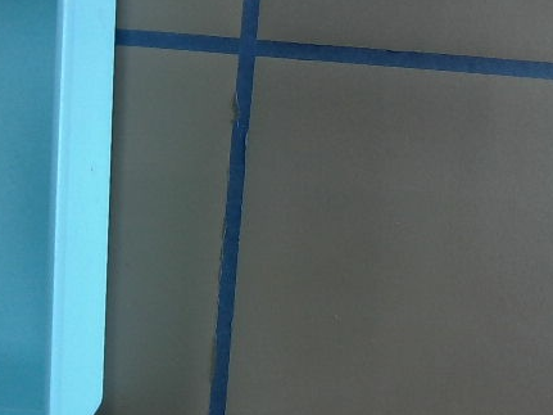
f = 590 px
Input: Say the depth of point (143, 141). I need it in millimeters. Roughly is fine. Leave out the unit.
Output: 370
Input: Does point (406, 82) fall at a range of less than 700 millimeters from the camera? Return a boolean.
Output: True
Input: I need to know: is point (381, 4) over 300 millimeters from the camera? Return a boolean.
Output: True
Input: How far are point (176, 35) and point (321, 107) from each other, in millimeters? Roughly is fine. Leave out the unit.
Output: 100
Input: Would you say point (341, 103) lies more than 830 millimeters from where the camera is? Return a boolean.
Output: False
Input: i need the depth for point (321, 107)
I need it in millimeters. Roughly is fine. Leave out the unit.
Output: 367
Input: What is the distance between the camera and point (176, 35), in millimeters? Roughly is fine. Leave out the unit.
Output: 369
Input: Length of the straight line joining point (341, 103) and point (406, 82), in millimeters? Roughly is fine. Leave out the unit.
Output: 42
